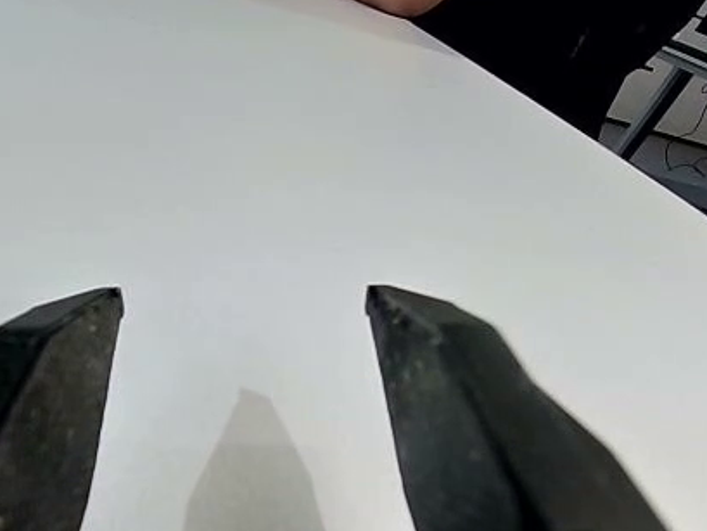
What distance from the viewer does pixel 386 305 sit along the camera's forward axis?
0.10 meters

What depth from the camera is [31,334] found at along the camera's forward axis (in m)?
0.06

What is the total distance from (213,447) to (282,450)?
1.8 centimetres

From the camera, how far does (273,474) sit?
124 millimetres

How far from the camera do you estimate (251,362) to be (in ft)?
0.49

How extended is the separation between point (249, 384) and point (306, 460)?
26 mm

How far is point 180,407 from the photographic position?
0.13 m

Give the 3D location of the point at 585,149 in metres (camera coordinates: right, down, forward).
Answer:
(0.195, -0.099, 0.496)

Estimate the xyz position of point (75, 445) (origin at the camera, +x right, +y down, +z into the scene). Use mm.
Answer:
(-41, 27, 71)

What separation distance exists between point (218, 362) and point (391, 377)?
0.230ft

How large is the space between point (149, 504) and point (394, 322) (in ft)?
0.22

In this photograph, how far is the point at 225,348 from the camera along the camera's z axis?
0.489ft

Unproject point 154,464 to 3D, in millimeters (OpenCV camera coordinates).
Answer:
(-45, 45, 113)

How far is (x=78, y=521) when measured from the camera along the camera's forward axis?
0.07 m

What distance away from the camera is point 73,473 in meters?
0.07

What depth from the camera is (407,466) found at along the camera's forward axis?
0.272 feet
